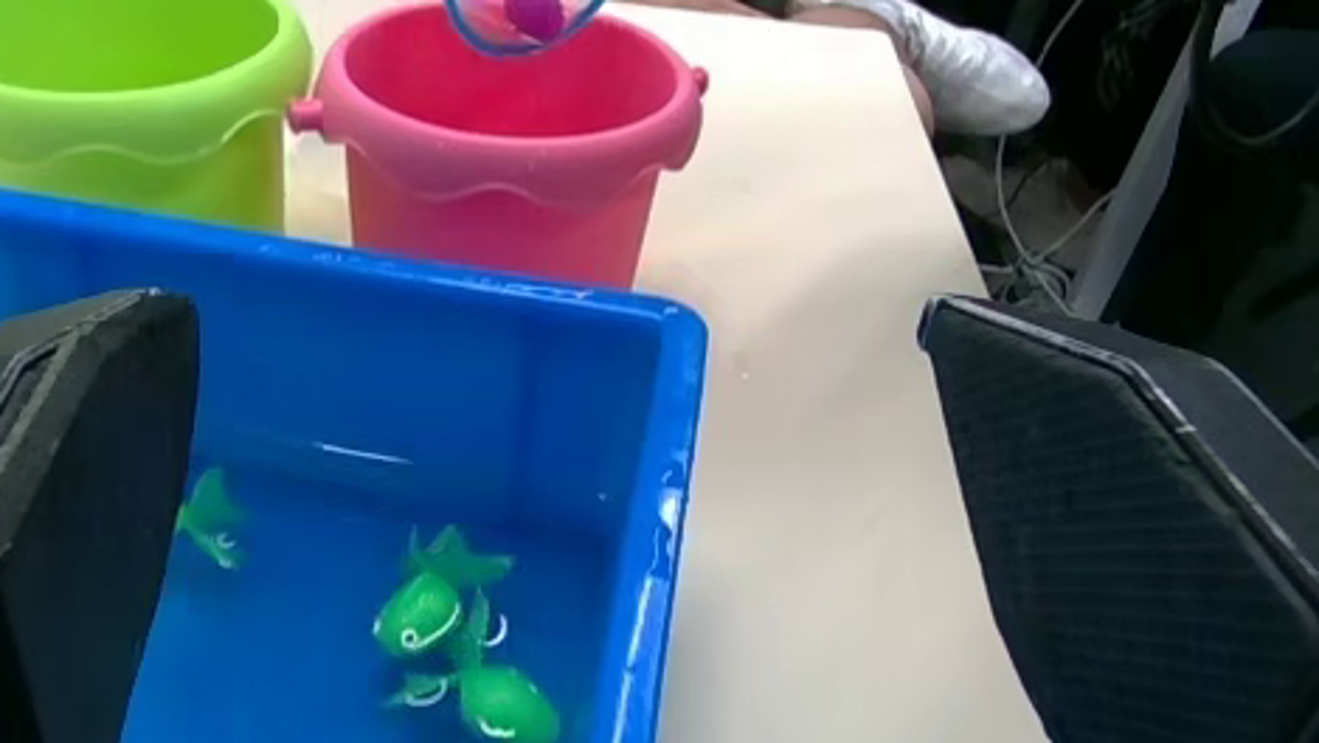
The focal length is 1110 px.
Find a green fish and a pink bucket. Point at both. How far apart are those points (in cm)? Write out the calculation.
Green fish: pixel (206, 516), depth ≈ 29.2 cm
Pink bucket: pixel (513, 164), depth ≈ 29.0 cm
Difference across the image ≈ 12.3 cm
Depth difference = 29.2 − 29.0 = 0.2 cm
Distance = √(difference across the image² + depth difference²) = √(12.3² + 0.2²) = 12.3 cm
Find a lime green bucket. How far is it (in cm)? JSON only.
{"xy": [156, 113], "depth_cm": 29.9}
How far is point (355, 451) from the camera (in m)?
0.288
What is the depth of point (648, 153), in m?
0.304
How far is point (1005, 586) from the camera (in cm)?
8.5
